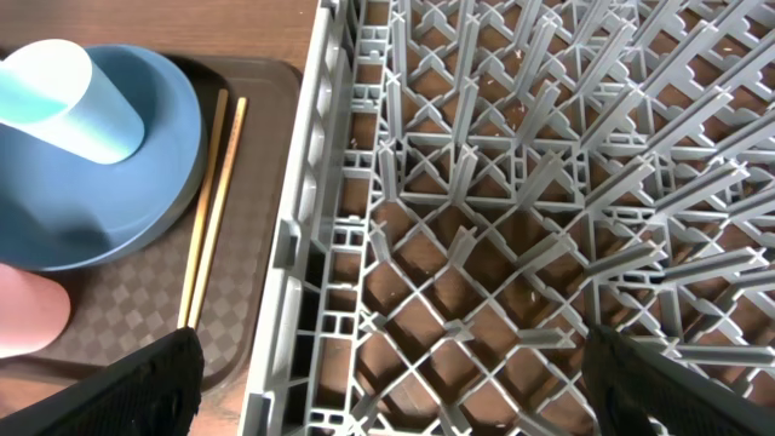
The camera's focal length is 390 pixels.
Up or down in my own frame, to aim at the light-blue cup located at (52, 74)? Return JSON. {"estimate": "up"}
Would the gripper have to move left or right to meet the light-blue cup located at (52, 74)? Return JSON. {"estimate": "left"}
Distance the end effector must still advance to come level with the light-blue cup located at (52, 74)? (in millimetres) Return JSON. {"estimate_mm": 251}
